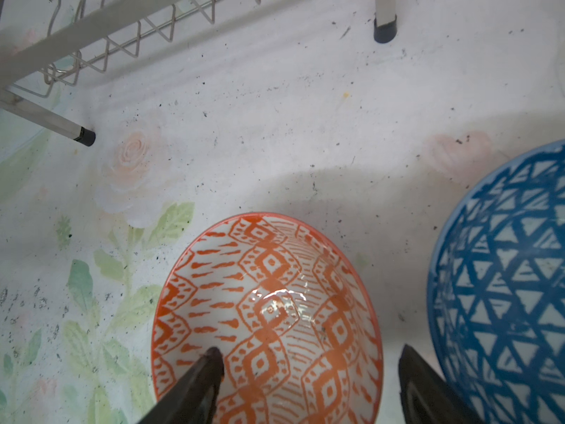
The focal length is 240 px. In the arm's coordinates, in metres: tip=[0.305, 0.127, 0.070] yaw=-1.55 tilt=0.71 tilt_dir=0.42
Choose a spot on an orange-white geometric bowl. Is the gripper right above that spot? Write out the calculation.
Orange-white geometric bowl: pixel (271, 311)
Where the gripper would land: (331, 331)
Gap right in the image ≈ -0.039 m
Gap up in the image ≈ 0.009 m
Image right, in the arm's axes = (cos(yaw), sin(yaw)) = (cos(-1.55), sin(-1.55)) = (0.021, -1.000)
Image up, in the arm's axes = (-sin(yaw), cos(yaw)) = (1.000, 0.021)
Move = gap right · image right + gap up · image up = -0.039 · (0.021, -1.000) + 0.009 · (1.000, 0.021) = (0.008, 0.039) m
Goal = tip + move = (0.305, 0.127) + (0.008, 0.039) = (0.313, 0.166) m
Distance to move = √(0.008² + 0.039²) = 0.040 m
Lined up (within 0.02 m)? 0.040 ≥ 0.02, so no
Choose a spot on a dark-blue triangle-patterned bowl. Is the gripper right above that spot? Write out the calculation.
Dark-blue triangle-patterned bowl: pixel (546, 287)
Where the gripper would land: (331, 331)
Gap right in the image ≈ 0.107 m
Gap up in the image ≈ 0.024 m
Image right, in the arm's axes = (cos(yaw), sin(yaw)) = (cos(-1.55), sin(-1.55)) = (0.021, -1.000)
Image up, in the arm's axes = (-sin(yaw), cos(yaw)) = (1.000, 0.021)
Move = gap right · image right + gap up · image up = 0.107 · (0.021, -1.000) + 0.024 · (1.000, 0.021) = (0.026, -0.106) m
Goal = tip + move = (0.305, 0.127) + (0.026, -0.106) = (0.331, 0.021) m
Distance to move = √(0.026² + (-0.106)²) = 0.109 m
Lined up (within 0.02 m)? 0.109 ≥ 0.02, so no
